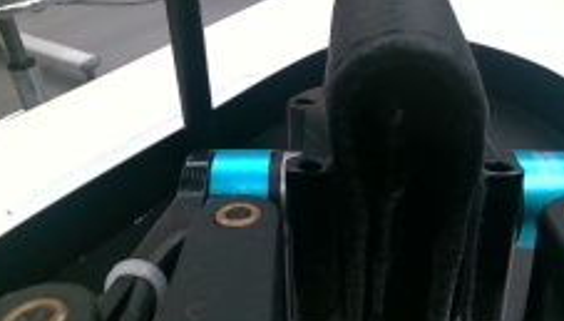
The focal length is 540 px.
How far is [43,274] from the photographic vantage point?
7.94 inches

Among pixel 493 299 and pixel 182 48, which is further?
pixel 182 48

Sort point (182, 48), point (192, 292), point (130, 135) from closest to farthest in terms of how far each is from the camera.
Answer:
point (192, 292) → point (182, 48) → point (130, 135)

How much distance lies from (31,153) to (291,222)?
257 millimetres

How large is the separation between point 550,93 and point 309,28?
7.10 inches

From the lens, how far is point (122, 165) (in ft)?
0.696

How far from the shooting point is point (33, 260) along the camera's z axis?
197mm

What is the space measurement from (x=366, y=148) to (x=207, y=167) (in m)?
0.033

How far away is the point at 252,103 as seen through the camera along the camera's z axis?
0.254m

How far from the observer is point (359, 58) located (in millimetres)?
65

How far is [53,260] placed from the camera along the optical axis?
20.3cm

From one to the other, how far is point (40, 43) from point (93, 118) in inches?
60.60

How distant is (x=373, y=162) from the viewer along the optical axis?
6.9cm

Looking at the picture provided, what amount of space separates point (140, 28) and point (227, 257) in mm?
1941

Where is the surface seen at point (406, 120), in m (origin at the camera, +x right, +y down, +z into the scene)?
(0.016, -0.005, 0.066)

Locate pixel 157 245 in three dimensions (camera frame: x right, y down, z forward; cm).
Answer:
(-1.7, 1.2, 7.7)

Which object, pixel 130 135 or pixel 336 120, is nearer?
pixel 336 120

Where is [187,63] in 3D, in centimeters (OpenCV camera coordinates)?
(-3.4, -3.5, 19.9)

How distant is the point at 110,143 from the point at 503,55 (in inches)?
8.48

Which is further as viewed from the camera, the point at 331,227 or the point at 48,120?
the point at 48,120

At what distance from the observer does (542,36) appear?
0.346m

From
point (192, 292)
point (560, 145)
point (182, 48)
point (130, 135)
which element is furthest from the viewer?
point (130, 135)

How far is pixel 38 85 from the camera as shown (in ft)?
3.436
